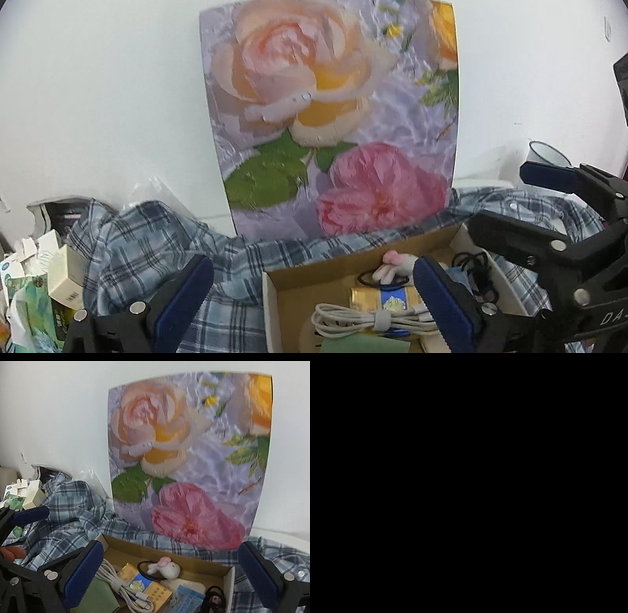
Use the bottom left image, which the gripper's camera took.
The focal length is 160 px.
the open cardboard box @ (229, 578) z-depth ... 18 centimeters.
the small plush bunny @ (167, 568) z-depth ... 20 centimeters.
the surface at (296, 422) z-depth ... 16 centimeters.
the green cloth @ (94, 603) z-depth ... 16 centimeters.
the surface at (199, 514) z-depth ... 25 centimeters.
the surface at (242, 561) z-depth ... 9 centimeters.
